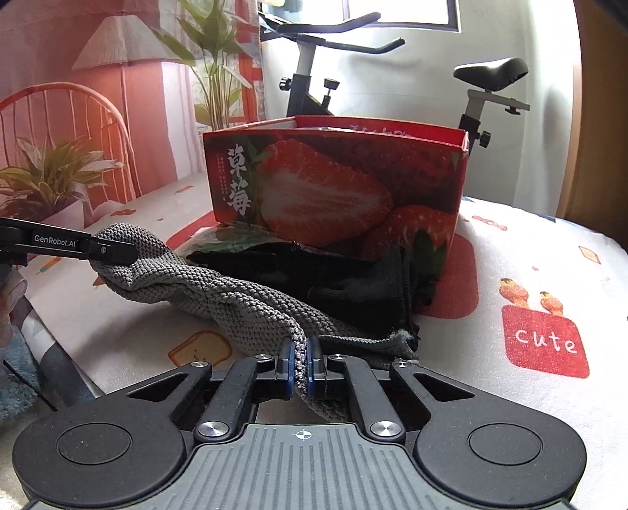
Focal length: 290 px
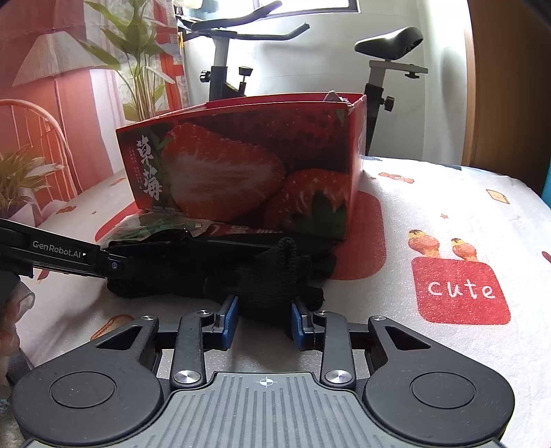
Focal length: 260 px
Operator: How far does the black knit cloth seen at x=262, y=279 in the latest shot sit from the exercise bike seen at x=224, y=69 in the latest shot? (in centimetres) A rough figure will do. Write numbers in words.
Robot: Ninety-seven centimetres
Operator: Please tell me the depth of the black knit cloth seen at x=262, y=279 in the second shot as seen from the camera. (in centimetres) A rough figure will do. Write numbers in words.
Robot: Fifteen centimetres
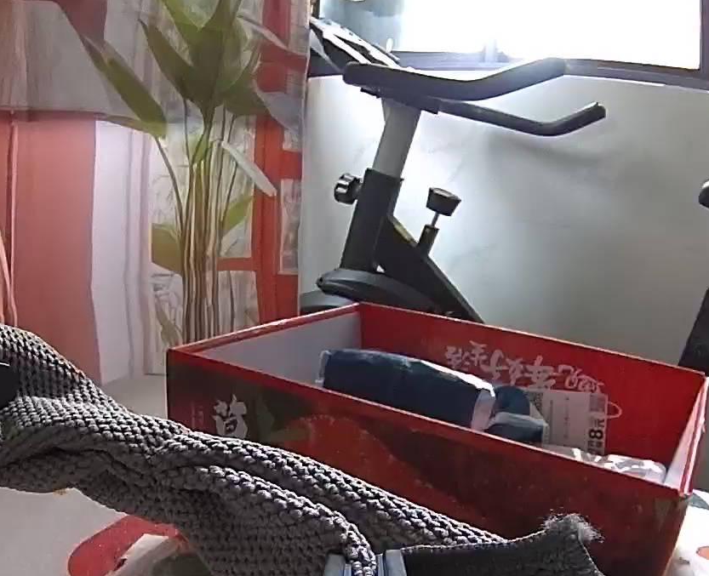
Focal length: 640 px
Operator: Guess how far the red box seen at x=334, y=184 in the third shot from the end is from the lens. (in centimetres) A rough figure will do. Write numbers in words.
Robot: Twenty-seven centimetres
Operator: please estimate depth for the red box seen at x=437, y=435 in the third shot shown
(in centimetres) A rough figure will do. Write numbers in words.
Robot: Twenty-eight centimetres
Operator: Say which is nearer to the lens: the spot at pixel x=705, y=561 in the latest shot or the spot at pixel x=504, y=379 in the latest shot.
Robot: The spot at pixel x=705, y=561 in the latest shot
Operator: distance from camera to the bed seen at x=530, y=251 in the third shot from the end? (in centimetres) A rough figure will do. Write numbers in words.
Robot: Thirty centimetres
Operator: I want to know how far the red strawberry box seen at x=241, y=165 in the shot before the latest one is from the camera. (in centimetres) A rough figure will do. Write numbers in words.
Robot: Twenty-four centimetres
